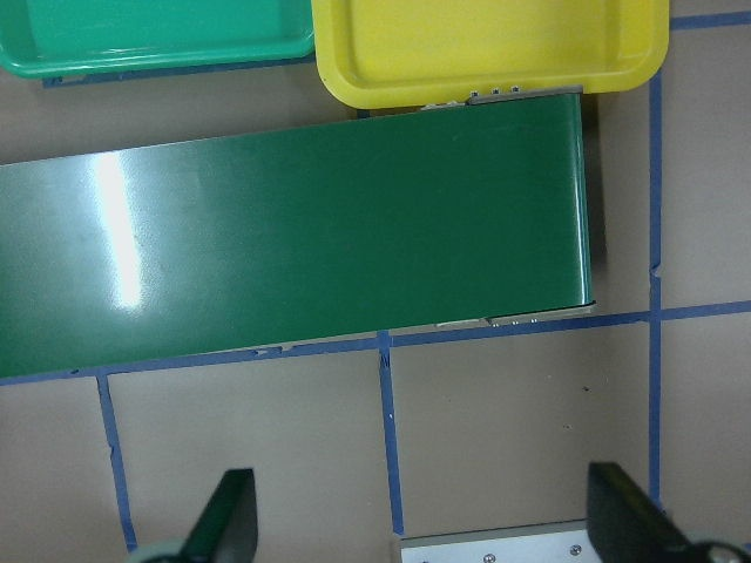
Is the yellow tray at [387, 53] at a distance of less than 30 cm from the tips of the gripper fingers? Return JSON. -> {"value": false}
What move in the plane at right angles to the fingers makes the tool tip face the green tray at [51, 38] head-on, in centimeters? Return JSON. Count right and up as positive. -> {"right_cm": -26.7, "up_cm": 21.7}
